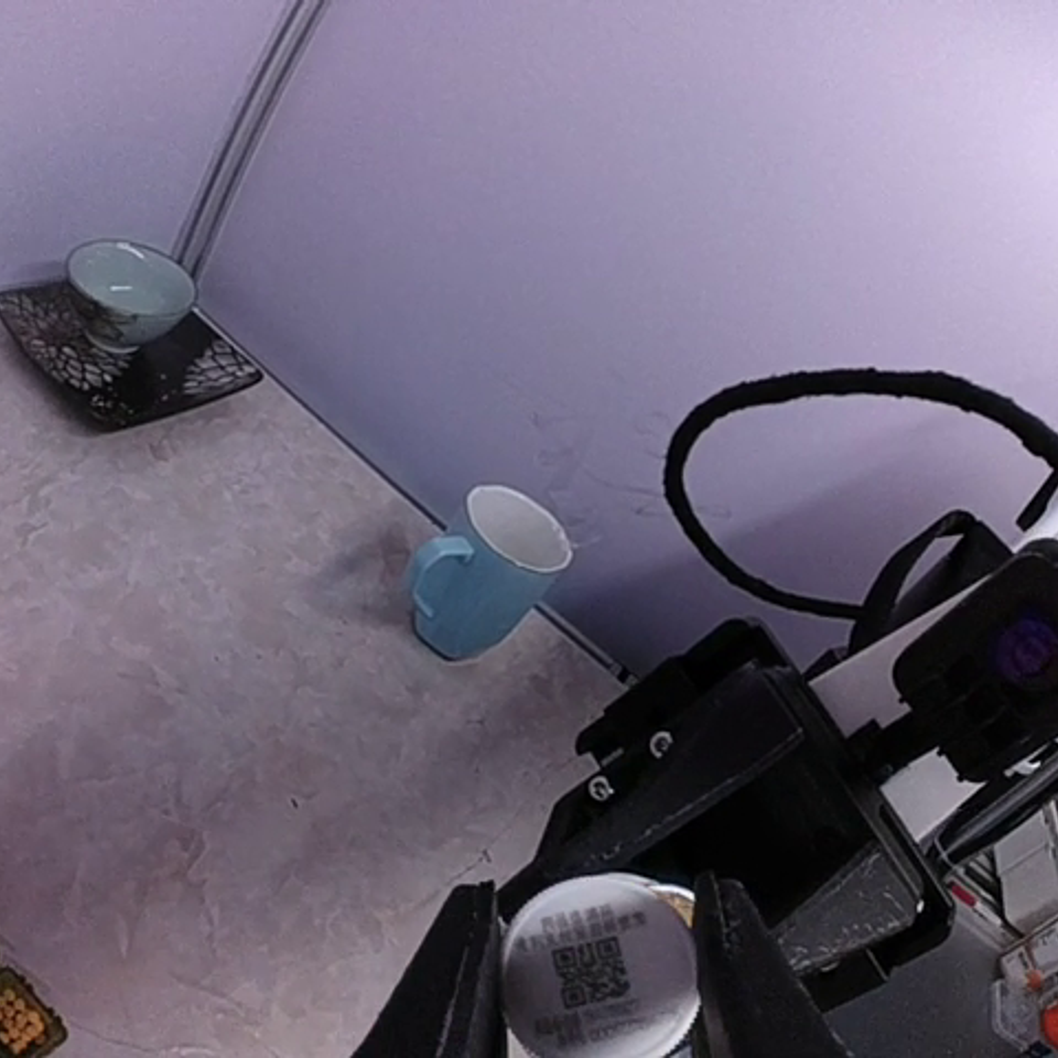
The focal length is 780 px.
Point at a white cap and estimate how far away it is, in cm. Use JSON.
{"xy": [598, 953], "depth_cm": 8.1}
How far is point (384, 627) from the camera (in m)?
0.545
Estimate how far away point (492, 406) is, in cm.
71.6
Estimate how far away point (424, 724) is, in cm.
49.8
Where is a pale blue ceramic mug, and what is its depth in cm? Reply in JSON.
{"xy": [481, 574], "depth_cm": 49.9}
